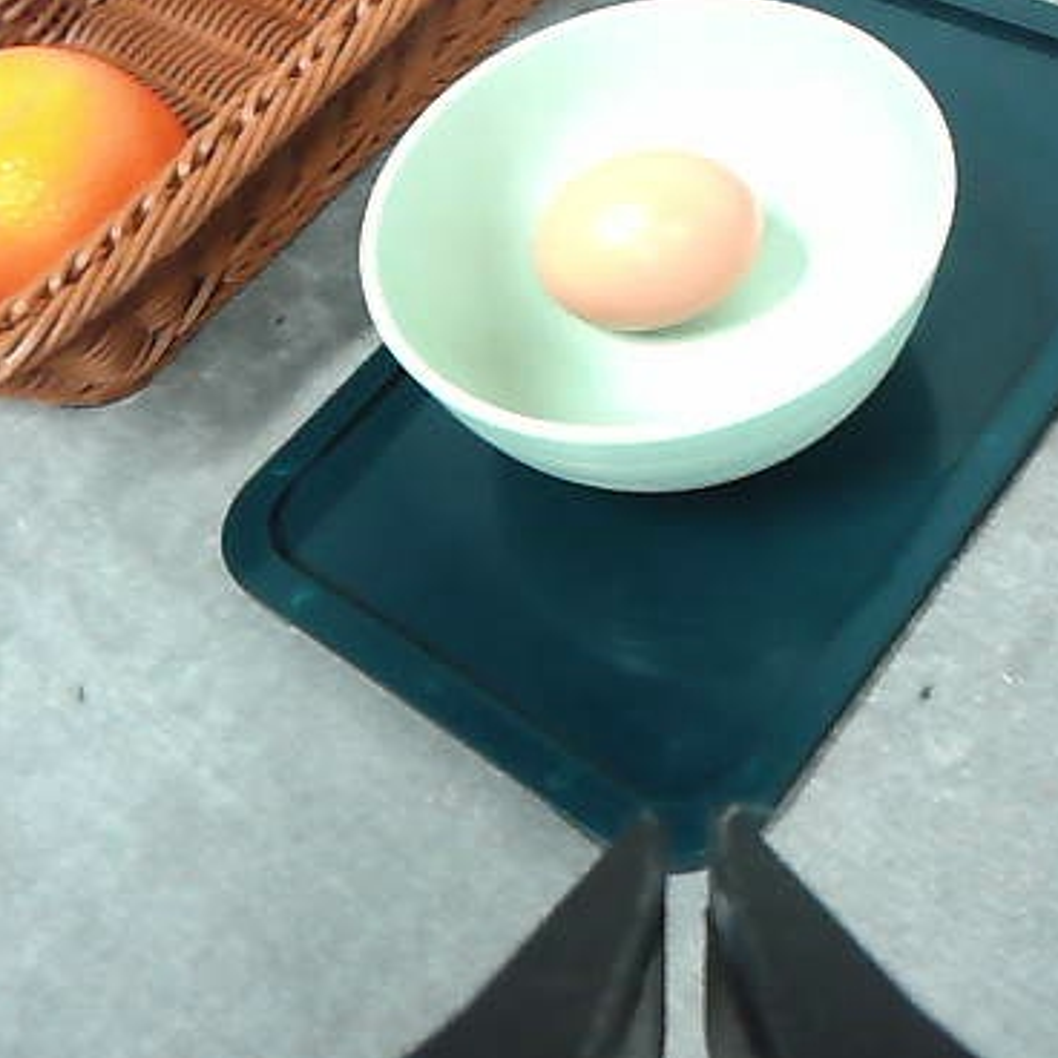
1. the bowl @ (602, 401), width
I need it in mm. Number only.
133
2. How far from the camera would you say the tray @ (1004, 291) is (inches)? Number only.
13.2
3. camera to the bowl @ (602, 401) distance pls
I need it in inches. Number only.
12.8
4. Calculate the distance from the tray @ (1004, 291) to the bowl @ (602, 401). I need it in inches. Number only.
4.3
